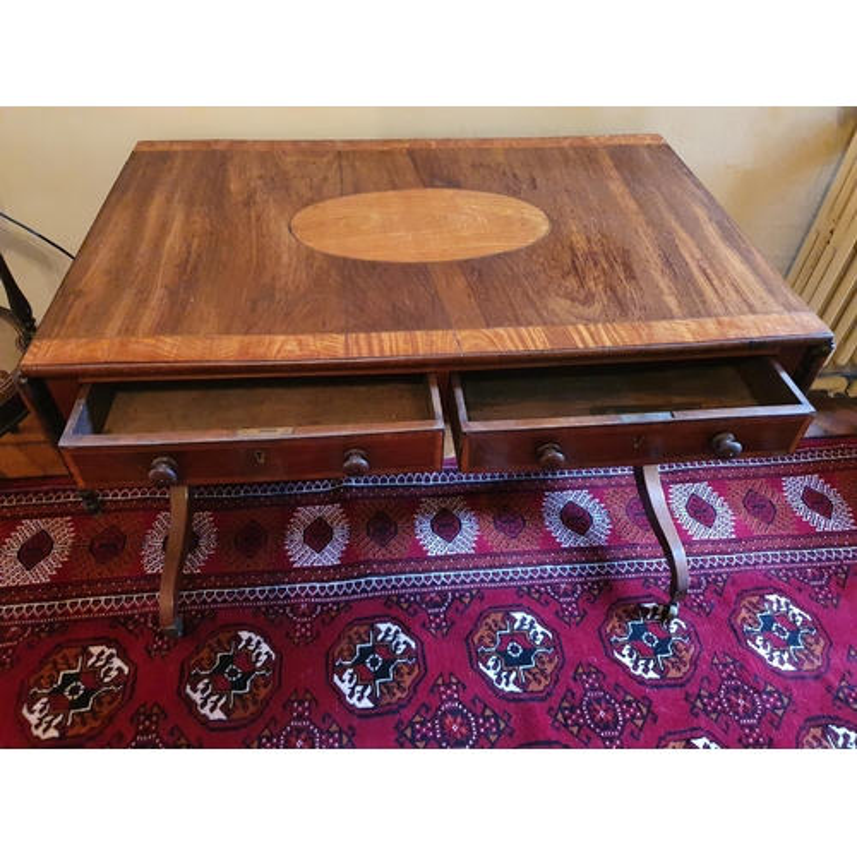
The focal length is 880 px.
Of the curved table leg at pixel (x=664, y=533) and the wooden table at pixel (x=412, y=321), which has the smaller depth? The wooden table
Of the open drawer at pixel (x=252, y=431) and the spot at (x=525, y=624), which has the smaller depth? The open drawer at pixel (x=252, y=431)
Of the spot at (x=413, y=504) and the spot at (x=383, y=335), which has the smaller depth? The spot at (x=383, y=335)
